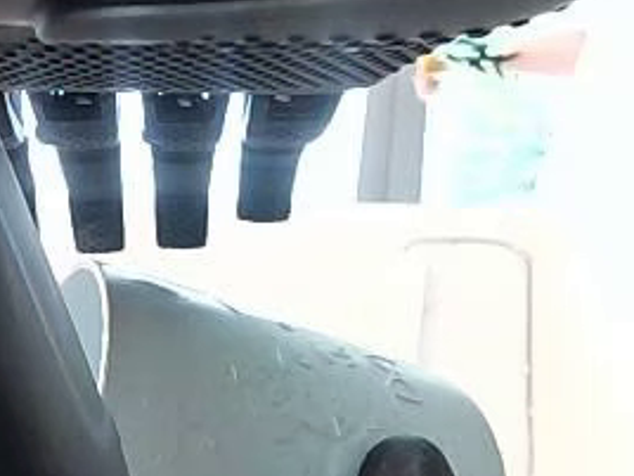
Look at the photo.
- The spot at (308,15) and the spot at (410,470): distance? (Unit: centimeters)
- 9.8 centimeters
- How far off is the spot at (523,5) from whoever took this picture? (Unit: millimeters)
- 70 millimeters
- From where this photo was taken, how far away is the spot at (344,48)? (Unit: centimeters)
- 8.1 centimeters
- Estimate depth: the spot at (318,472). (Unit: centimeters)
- 13.7 centimeters
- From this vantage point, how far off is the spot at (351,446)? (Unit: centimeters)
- 14.3 centimeters
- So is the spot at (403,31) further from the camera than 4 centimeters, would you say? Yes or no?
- yes
